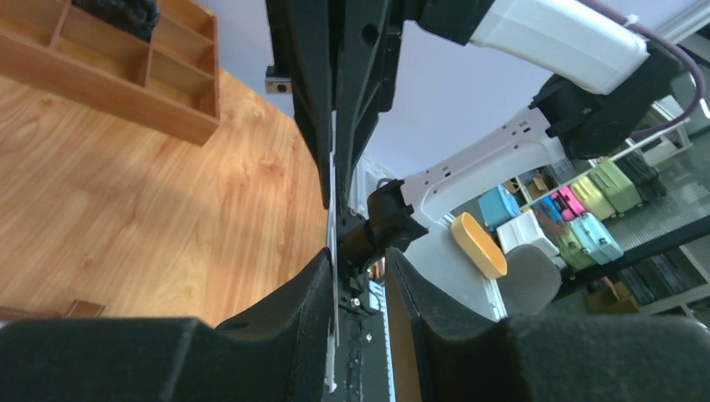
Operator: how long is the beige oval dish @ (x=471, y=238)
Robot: 0.194 metres.
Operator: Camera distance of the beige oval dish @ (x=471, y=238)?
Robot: 0.906 metres.
